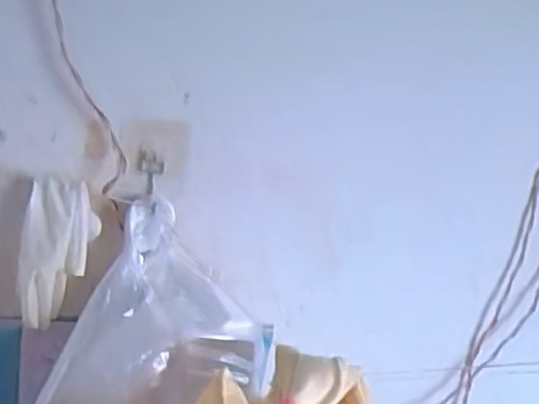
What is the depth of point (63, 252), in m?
0.637
